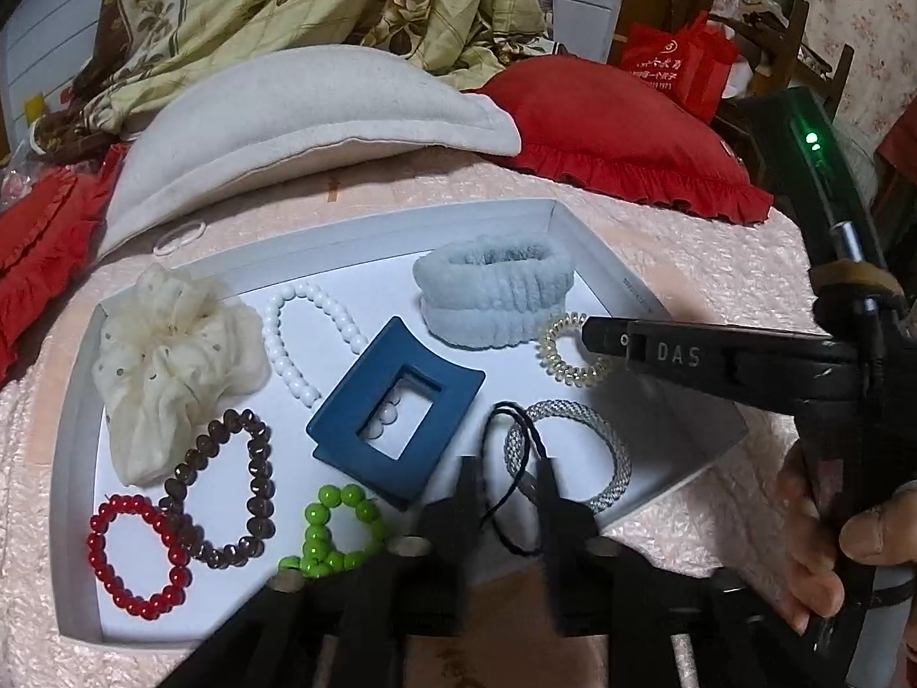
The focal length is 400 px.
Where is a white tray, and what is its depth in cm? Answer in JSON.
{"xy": [676, 430], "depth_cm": 20.2}
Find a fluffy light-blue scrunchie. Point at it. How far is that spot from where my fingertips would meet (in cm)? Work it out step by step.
Where the fingertips would meet: at (501, 481), depth: about 13.1 cm
Fluffy light-blue scrunchie: at (487, 291), depth: about 19.4 cm
Forward = object depth - fingertip depth = 19.4 - 13.1 = 6.3 cm
Right of the fingertips: about -0.7 cm
Down from the fingertips: about -7.6 cm
Straight-line distance = sqrt(forward^2 + right^2 + down^2) = sqrt(6.3^2 + (-0.7)^2 + (-7.6)^2) = 9.9 cm
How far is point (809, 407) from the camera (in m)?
0.080
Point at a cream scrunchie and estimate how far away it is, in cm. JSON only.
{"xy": [178, 347], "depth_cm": 14.7}
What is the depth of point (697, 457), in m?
0.193
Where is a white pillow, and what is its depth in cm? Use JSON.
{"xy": [276, 116], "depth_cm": 23.6}
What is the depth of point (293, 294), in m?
0.219
